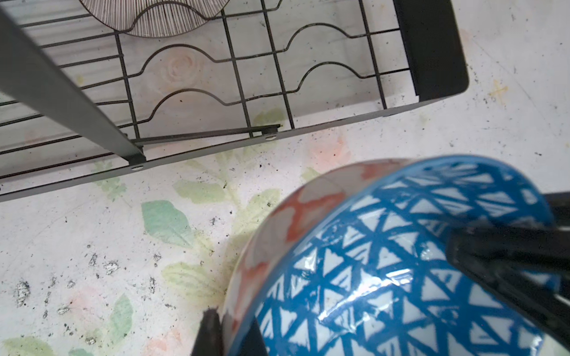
In this image, the depth of the dish rack at (422, 16) is roughly 0.271 metres.
The 3D distance between the dish rack at (422, 16) and the spot at (371, 278) comes to 0.224 metres.
Looking through the camera, the spot at (285, 80) is about 0.281 metres away.
